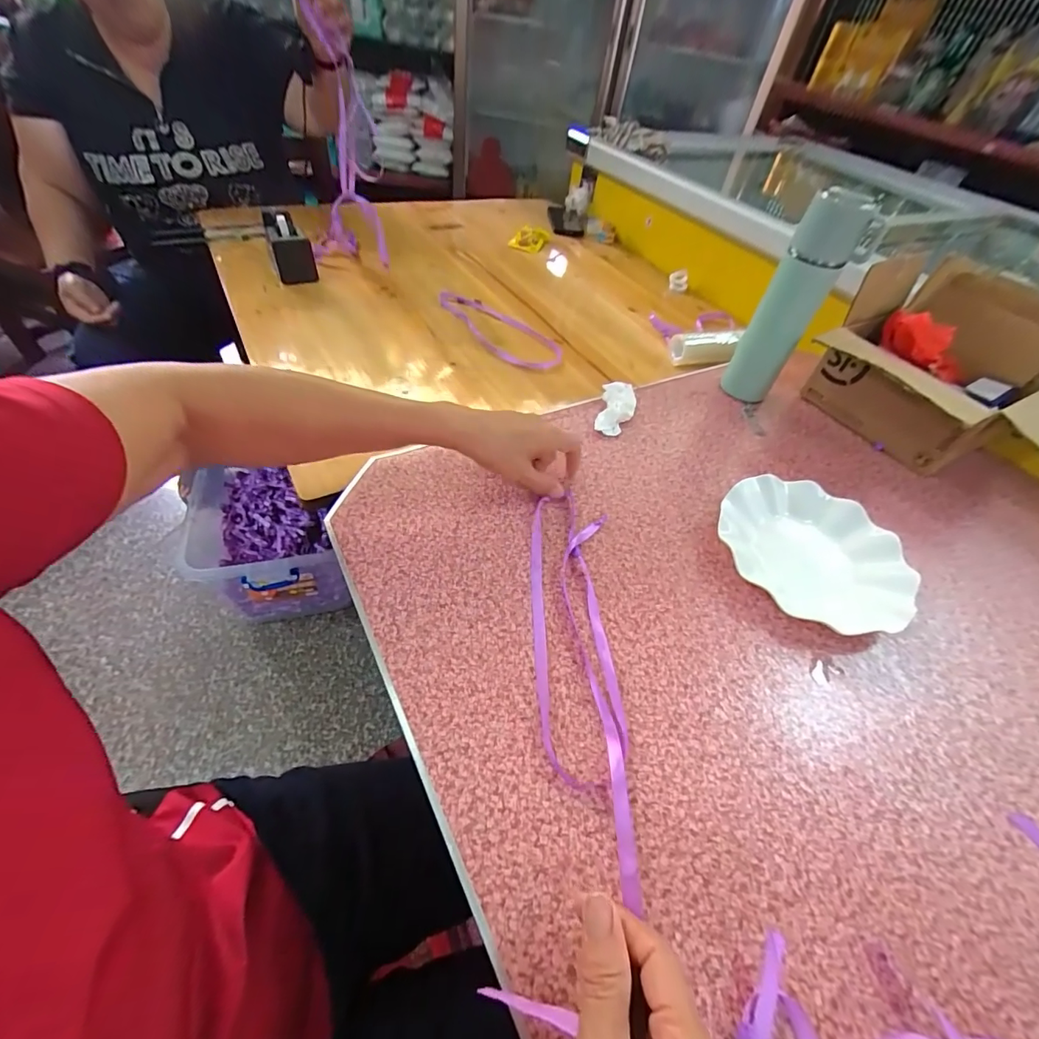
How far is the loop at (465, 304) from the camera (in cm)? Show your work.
Endpoints: (438, 295), (558, 366)
Real span ≈ 23.6 cm
Span in the image = √((558 − 438)² + (366 − 295)²) = 139 px
Focal length ≈ 450 px
Depth = focal length × real span ÷ span in the image = 450 × 23.6 ÷ 139 = 76.4 cm
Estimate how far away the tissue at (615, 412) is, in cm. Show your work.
Endpoints: (622, 382), (609, 437)
Real span ≈ 7.3 cm
Span in the image = √((622 − 609)² + (437 − 382)²) = 57 px
Depth = focal length × real span ÷ span in the image = 450 × 7.3 ÷ 57 = 57.6 cm
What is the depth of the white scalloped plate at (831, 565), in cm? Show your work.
Endpoints: (719, 507), (916, 600)
Real span ≈ 22.6 cm
Span in the image = √((916 − 719)² + (600 − 507)²) = 218 px
Depth = focal length × real span ÷ span in the image = 450 × 22.6 ÷ 218 = 46.7 cm
